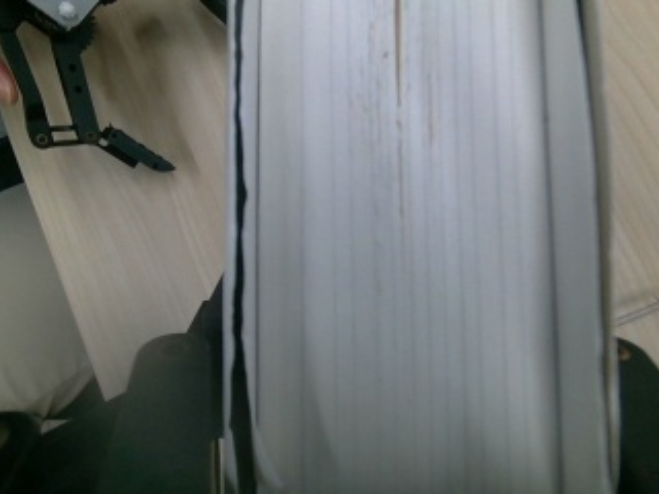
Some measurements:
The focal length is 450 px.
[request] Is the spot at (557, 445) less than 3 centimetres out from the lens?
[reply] No.
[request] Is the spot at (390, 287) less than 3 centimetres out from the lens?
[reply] No.
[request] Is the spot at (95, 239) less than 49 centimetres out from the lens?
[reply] Yes.
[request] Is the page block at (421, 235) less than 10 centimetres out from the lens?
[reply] Yes.
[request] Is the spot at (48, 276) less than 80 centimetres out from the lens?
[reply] Yes.
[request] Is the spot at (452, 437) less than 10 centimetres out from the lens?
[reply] Yes.
